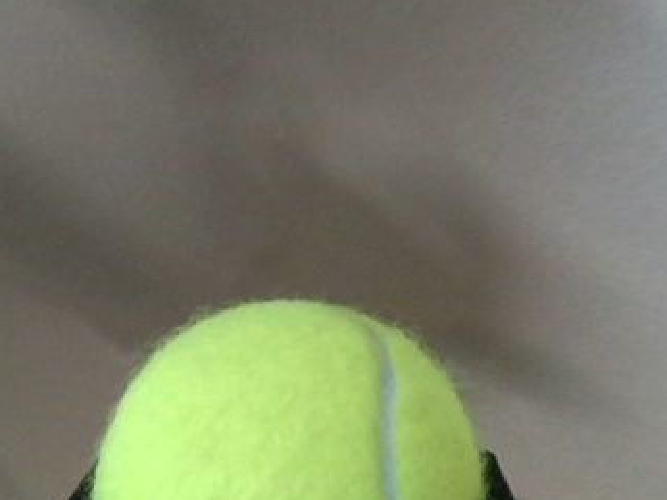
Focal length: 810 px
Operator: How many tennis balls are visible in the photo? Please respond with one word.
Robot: One
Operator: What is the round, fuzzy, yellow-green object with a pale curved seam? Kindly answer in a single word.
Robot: Ball
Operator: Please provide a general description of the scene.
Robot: A bright yellow-green tennis ball with a pale curved seam appears at the bottom of the view, with small dark parts visible on either side of it. Behind it is a plain, blurry grey-brown surface crossed by soft shadows.
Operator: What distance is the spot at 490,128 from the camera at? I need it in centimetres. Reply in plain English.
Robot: The z-distance from the camera to the spot at 490,128 is 17.1 cm.
